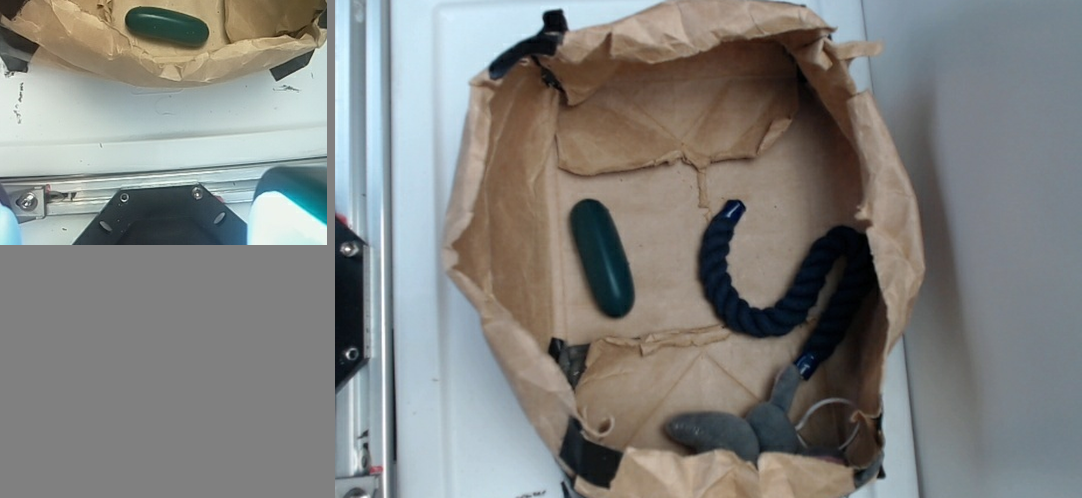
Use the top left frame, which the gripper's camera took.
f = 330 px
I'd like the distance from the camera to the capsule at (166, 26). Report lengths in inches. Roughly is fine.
11
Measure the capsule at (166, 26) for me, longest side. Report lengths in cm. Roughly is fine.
7
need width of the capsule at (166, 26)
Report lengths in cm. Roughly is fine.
3
